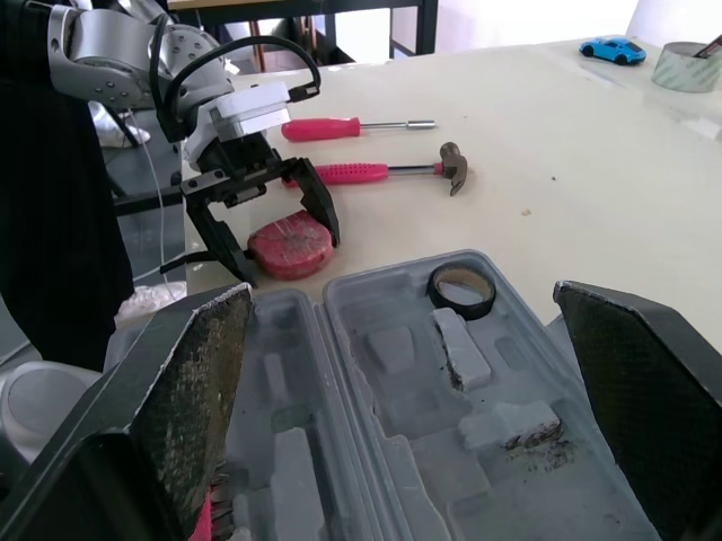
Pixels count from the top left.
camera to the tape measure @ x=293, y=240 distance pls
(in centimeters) Somewhere near 32.6 centimeters.
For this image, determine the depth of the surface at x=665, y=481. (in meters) 0.065 meters, roughly.
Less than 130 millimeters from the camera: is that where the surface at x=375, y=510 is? No.
